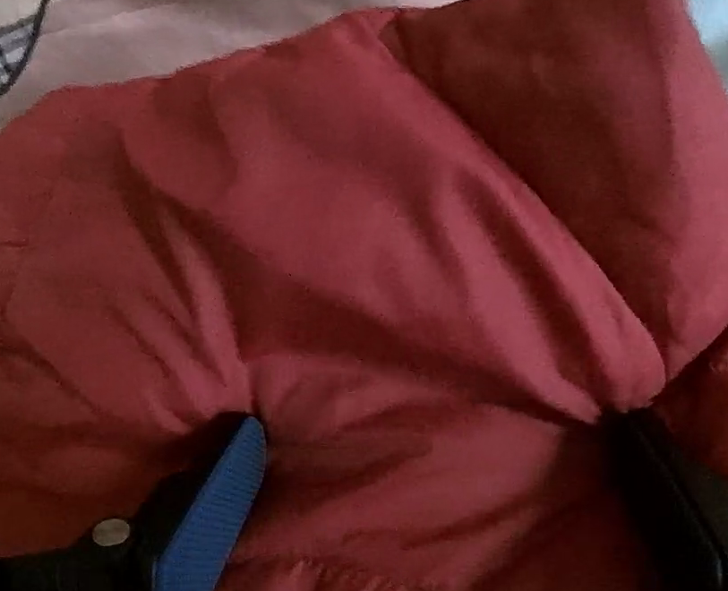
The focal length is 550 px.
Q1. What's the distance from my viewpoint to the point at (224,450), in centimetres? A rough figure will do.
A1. 10

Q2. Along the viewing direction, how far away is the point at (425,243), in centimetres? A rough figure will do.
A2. 10

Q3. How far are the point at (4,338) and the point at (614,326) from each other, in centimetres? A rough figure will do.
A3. 15

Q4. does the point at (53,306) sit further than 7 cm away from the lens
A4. Yes

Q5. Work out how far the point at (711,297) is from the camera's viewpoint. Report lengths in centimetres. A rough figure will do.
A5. 9

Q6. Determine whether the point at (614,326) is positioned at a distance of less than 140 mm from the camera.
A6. Yes

